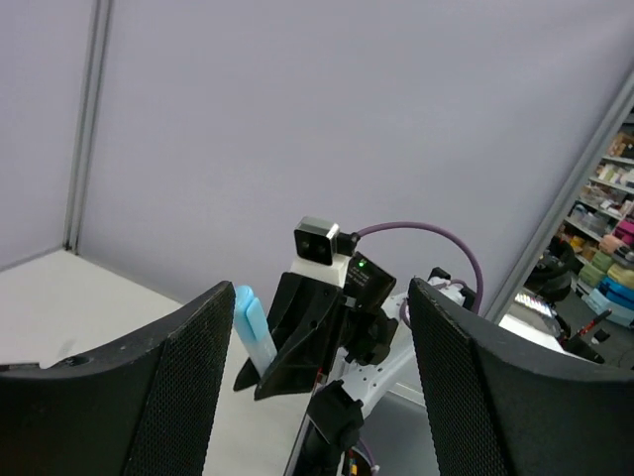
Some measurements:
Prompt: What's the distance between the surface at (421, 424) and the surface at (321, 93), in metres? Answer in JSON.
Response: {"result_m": 0.732}

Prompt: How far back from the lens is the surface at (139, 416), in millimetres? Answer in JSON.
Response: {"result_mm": 75}

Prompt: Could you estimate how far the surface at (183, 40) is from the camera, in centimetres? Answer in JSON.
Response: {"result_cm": 80.3}

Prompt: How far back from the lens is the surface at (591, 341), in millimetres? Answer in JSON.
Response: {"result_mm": 1742}

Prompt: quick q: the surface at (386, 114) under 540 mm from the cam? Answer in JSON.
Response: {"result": false}

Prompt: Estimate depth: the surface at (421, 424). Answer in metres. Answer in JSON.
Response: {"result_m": 0.842}

